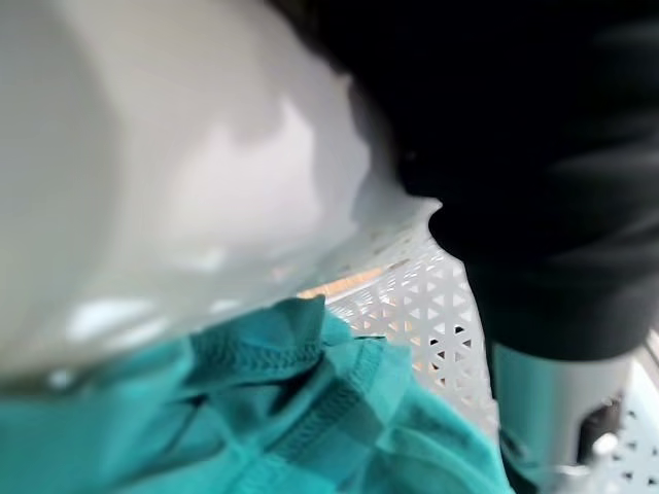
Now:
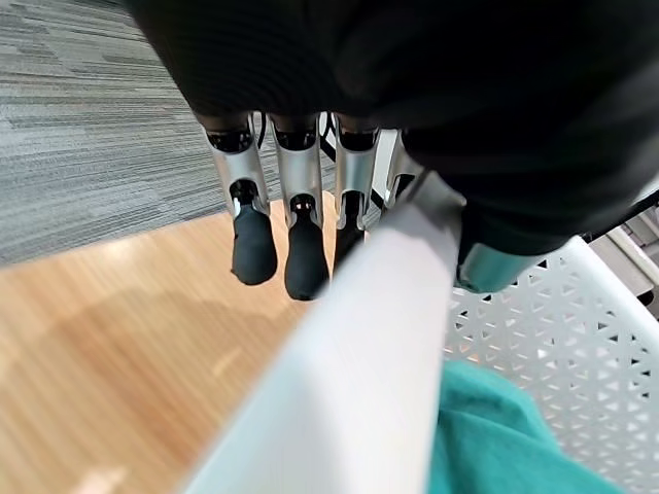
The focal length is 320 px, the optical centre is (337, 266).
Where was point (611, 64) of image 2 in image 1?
on the gripper
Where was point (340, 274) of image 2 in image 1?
moved
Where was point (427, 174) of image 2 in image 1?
moved
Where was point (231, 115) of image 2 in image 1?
moved
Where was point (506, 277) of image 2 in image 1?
moved
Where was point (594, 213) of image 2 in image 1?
on the gripper
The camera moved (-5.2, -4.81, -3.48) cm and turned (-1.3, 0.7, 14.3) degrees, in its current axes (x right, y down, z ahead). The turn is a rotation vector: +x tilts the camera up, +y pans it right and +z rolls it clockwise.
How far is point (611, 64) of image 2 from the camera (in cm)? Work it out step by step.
Same point in image 1: it moves with the camera, so can't triangulate
Depth ~ 4.3 cm
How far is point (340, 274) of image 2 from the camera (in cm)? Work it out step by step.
Same point in image 1: it moved, so can't triangulate
Depth ~ 6.9 cm
